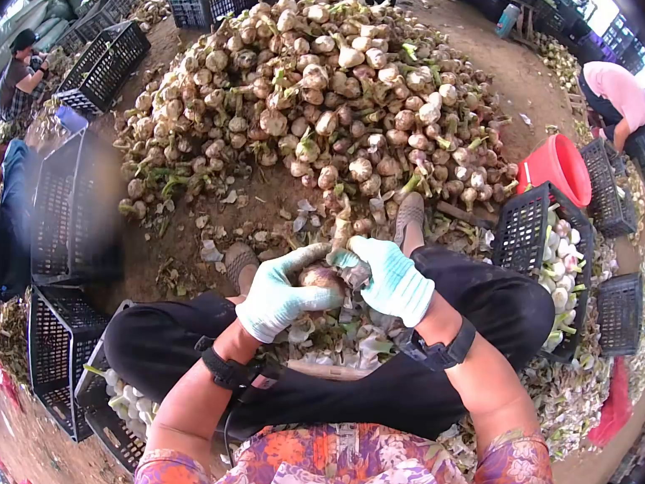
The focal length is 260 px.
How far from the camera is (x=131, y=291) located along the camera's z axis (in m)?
0.606

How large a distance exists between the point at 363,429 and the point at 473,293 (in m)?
0.286

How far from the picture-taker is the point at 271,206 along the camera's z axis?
0.655 metres

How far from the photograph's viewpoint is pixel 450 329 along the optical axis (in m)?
0.230

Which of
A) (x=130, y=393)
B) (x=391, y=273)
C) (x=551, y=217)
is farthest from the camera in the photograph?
(x=551, y=217)

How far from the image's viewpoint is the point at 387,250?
251mm

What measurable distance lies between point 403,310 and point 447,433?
22.08 inches

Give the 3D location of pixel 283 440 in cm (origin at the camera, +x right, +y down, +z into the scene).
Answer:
(-4.3, 22.4, 22.7)

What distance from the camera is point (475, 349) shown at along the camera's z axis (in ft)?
0.724

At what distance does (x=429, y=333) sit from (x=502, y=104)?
3.738 ft

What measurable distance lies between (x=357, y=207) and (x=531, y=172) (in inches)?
24.39

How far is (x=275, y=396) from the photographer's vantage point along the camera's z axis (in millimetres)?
326

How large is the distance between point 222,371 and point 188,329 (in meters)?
0.124

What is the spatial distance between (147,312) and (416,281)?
14.13 inches

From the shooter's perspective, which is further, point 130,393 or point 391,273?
point 130,393

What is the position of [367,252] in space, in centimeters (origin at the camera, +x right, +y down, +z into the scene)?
(4.6, 1.0, 26.2)

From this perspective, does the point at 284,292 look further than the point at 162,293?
No

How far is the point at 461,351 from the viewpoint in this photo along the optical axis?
217mm

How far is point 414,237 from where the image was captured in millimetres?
585

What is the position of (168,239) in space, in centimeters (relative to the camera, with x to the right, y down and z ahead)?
(-43.4, -1.1, 63.8)

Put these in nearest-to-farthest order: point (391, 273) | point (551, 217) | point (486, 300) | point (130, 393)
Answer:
1. point (391, 273)
2. point (486, 300)
3. point (130, 393)
4. point (551, 217)

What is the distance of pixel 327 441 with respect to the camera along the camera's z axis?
8.89 inches

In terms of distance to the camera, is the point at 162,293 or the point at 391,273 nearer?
the point at 391,273
